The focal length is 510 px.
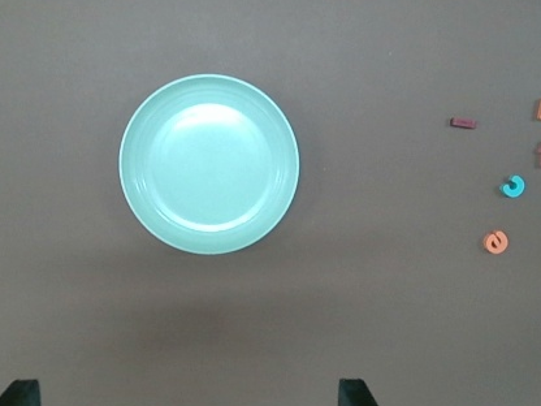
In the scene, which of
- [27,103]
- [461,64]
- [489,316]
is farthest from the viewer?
[489,316]

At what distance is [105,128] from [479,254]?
0.460m

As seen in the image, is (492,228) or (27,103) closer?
(27,103)

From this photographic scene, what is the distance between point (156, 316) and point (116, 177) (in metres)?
0.172

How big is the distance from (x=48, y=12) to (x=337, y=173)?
371 millimetres

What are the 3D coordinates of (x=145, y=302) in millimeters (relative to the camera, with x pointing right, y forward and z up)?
(-149, 587, -118)

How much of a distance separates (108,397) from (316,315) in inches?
10.71

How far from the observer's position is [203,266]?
589 mm

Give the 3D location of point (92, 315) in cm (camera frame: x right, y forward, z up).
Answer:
(-21.1, 58.2, -13.4)

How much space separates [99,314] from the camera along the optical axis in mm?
583

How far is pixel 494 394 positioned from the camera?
2.123 ft

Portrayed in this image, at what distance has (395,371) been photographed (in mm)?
630

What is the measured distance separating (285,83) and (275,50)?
0.128ft

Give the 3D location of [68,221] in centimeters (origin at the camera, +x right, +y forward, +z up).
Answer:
(-23.5, 56.5, -2.2)

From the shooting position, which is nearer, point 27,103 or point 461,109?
point 27,103

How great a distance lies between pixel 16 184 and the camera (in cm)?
55.3

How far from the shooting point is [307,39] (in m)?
0.566

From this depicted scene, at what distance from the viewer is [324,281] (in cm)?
60.6

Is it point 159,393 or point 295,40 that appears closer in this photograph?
point 295,40

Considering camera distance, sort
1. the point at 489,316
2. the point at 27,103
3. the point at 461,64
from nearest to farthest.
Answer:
1. the point at 27,103
2. the point at 461,64
3. the point at 489,316

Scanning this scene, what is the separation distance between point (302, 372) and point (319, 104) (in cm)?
32.0

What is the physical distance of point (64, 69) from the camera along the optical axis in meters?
0.542

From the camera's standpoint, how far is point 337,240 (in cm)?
60.1
